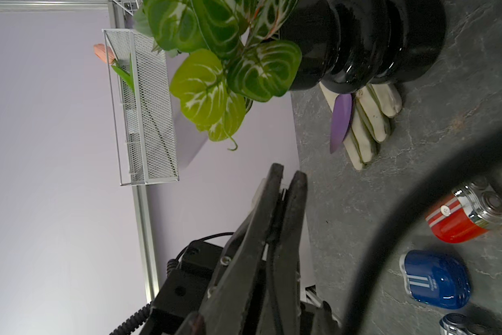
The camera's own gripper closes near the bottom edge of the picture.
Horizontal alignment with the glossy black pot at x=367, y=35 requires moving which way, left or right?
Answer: Right
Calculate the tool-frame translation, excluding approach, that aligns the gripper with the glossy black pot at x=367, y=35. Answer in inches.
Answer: 4.0 inches right, then 3.2 inches up
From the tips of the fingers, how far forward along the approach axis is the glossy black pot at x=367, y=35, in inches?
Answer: 8.7 inches
